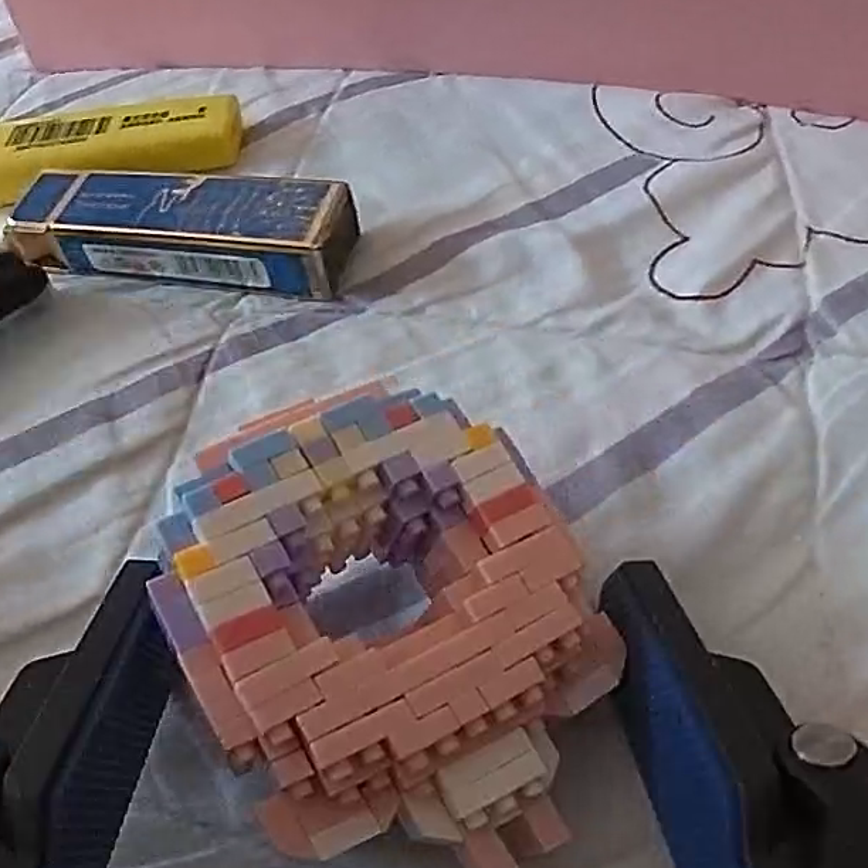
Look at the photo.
Tell me how far into the scene the box seen at [152, 226] sits, measured from the camera. Use millimetres. Return JSON.
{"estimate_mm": 175}

Verify: width of the box seen at [152, 226] > 40 mm? Return JSON.
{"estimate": false}

